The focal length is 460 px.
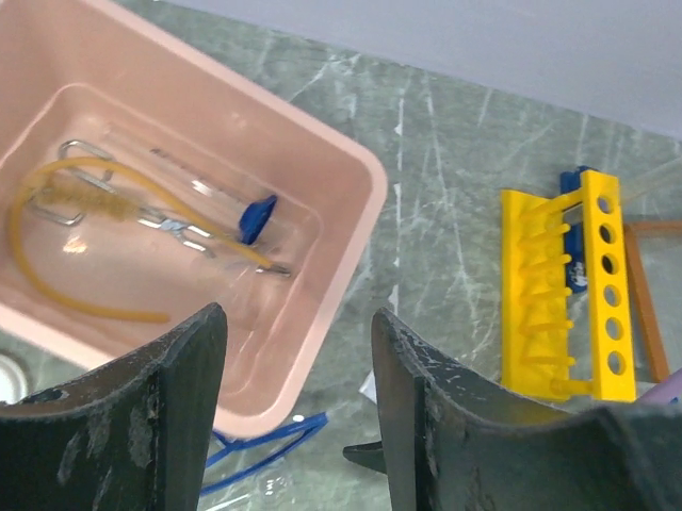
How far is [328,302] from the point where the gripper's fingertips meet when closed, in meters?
0.151

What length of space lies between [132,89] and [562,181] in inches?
19.72

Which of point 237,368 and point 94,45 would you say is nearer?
point 94,45

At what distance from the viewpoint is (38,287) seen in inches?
14.49

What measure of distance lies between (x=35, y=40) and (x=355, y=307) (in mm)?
344

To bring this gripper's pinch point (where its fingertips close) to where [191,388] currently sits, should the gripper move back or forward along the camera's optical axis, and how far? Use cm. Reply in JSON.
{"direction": "back", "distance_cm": 4.5}

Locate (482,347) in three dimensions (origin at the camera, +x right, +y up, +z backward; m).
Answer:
(0.149, -0.098, -0.496)

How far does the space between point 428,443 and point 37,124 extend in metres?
0.419

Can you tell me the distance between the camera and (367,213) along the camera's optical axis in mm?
324

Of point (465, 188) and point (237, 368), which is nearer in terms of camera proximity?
point (237, 368)

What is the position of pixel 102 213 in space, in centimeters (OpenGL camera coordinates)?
(-21.4, 3.8, -40.1)

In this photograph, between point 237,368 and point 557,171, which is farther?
point 557,171

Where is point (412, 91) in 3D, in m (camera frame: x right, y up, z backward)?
(0.085, 0.195, -0.552)

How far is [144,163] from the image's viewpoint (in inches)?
16.51

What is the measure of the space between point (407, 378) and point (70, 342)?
225mm

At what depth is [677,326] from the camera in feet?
1.933

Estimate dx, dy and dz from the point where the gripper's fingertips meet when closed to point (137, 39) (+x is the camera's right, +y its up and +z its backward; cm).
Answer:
(-12.8, 16.9, -16.3)

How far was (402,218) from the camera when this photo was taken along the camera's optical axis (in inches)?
19.82

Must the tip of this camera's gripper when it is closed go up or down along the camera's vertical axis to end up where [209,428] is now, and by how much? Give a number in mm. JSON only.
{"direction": "down", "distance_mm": 29}

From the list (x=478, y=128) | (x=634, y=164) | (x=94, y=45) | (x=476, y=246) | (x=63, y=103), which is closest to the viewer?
(x=94, y=45)

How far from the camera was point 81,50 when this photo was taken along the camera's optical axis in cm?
34.5

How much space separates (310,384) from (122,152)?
0.279 m

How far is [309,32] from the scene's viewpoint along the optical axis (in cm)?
51.8

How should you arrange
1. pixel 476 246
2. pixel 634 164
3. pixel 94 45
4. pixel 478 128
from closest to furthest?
1. pixel 94 45
2. pixel 476 246
3. pixel 478 128
4. pixel 634 164

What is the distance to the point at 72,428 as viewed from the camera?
53mm

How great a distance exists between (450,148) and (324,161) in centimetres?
24.8

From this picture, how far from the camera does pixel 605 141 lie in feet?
2.090
